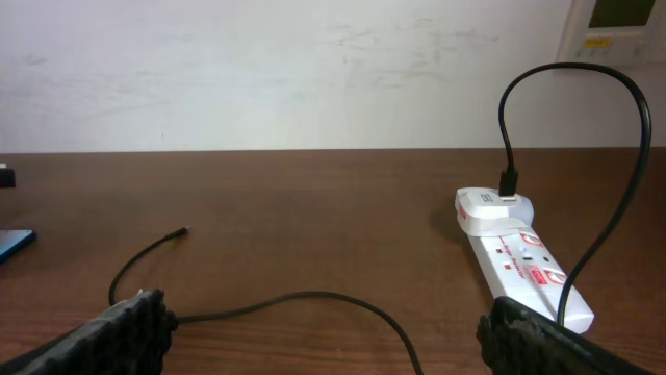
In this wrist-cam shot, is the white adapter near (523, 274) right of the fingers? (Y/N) Y
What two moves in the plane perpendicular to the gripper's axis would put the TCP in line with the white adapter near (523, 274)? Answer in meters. It's 0.17 m to the right and 0.13 m down.
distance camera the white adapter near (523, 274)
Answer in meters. 0.30 m, roughly.
